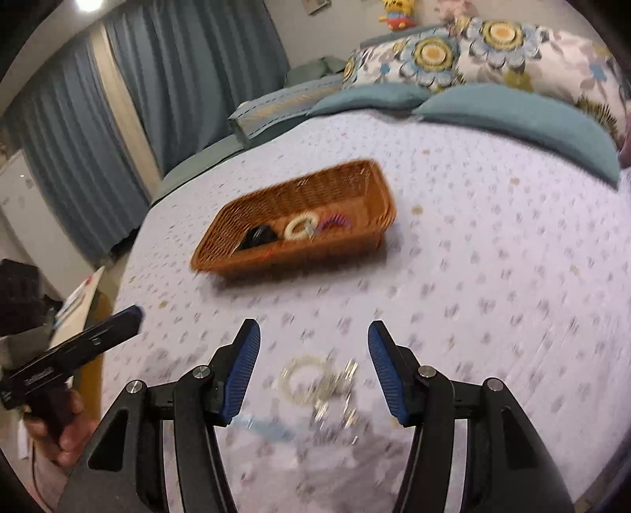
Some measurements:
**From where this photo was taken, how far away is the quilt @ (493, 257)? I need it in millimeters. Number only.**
222

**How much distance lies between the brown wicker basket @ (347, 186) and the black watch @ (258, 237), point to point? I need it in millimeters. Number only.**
174

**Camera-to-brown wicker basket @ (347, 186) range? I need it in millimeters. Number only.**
386

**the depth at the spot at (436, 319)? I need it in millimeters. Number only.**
200

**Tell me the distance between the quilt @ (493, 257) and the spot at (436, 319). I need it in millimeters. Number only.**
111

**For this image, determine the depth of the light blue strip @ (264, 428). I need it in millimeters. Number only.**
172

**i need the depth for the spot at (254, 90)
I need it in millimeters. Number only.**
1892

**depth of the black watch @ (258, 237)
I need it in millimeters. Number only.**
317

